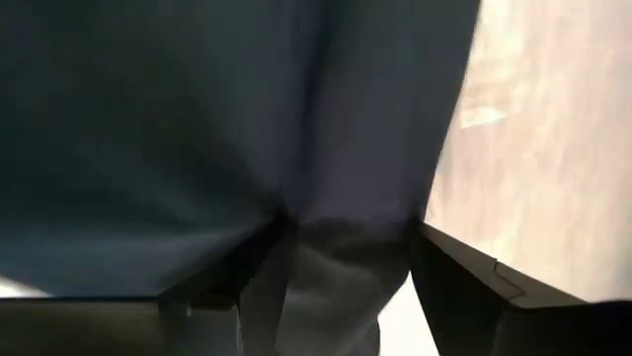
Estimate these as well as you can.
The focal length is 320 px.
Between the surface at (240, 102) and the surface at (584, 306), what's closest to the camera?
surface at (584, 306)
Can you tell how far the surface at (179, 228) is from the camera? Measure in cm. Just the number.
11.0
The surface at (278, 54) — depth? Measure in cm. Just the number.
9.5
